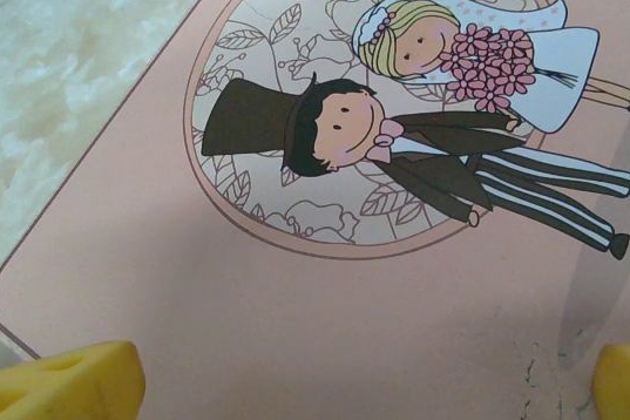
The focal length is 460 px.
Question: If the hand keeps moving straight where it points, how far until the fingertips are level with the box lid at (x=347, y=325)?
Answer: 0.088m

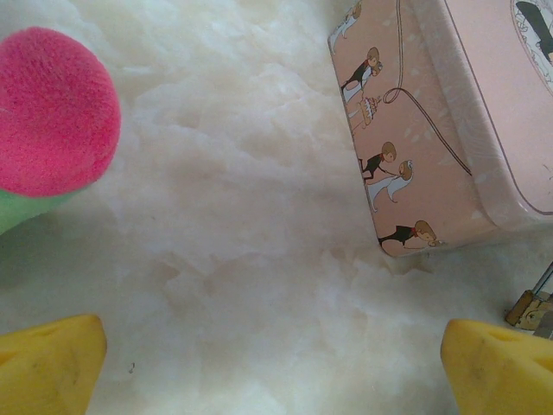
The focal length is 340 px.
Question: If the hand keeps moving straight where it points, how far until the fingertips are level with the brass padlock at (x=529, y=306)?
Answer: 0.105m

